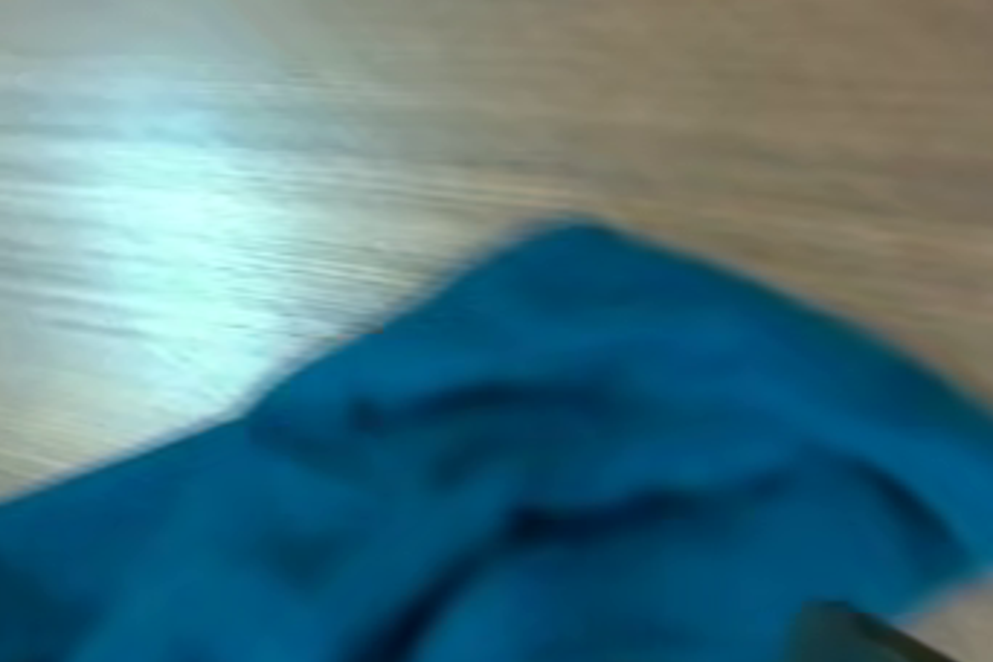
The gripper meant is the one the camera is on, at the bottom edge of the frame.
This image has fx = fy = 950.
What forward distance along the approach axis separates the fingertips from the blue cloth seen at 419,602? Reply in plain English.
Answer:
Roughly 8.3 cm.
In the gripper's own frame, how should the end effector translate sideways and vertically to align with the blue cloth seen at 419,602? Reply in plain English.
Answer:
Shift 0.9 cm to the right and 7.1 cm down.
